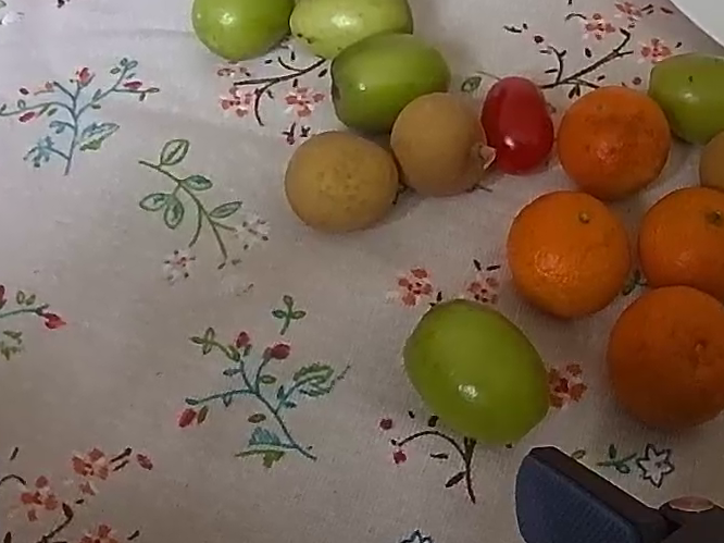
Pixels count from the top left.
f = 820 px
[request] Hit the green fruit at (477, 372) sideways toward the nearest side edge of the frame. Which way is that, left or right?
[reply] Right
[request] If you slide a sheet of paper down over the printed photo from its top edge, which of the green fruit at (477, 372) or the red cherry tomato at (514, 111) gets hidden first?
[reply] The red cherry tomato
